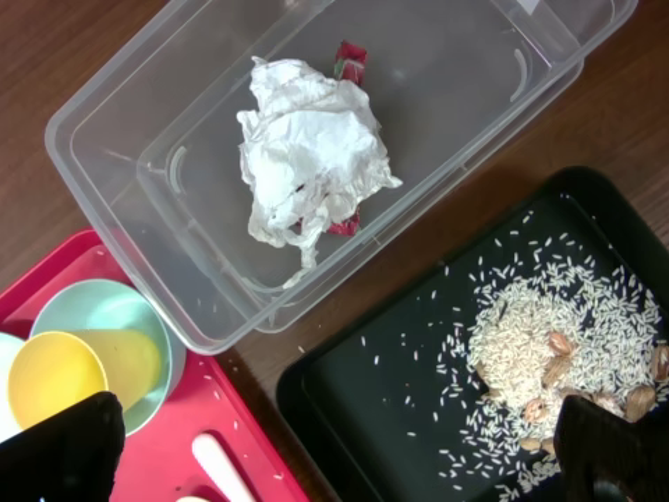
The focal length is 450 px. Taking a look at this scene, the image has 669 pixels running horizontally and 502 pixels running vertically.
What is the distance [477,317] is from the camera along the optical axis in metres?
0.336

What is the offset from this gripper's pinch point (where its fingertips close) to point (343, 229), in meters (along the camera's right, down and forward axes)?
(0.006, -0.051, 0.243)

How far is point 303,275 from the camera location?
34.8 centimetres

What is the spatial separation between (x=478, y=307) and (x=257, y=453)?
0.209 metres

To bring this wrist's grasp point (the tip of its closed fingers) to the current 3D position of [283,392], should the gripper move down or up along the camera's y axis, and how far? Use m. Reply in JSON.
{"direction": "down", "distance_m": 0.070}

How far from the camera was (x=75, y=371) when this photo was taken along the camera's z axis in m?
0.330

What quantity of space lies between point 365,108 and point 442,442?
251 mm

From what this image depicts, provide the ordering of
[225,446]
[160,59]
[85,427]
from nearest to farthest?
[85,427], [160,59], [225,446]

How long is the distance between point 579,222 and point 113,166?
0.344 metres

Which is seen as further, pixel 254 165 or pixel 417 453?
pixel 417 453

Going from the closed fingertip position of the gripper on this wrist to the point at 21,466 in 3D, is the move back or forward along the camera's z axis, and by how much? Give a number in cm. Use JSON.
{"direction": "back", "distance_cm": 2.9}

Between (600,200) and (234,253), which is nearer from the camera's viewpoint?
(600,200)

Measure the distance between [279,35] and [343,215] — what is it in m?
0.158

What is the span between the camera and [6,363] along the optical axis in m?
0.397

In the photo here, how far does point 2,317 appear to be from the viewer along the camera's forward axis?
0.400 m

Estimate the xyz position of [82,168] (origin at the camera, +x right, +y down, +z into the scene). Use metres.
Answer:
(-0.162, -0.054, 0.291)

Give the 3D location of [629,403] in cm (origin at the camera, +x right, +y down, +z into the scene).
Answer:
(20.9, 10.8, 31.5)

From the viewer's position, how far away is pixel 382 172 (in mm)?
333

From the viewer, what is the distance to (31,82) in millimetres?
409

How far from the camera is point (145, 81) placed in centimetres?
30.3

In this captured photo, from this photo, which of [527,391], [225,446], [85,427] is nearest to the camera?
[85,427]

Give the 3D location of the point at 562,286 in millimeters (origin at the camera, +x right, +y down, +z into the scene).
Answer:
(166, 26, 327)

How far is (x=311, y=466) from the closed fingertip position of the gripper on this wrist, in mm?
293

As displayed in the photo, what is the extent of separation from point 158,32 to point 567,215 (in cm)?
30.4

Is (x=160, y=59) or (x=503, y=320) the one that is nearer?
(x=160, y=59)

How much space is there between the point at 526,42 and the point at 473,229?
0.470 feet

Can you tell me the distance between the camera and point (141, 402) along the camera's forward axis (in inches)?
13.34
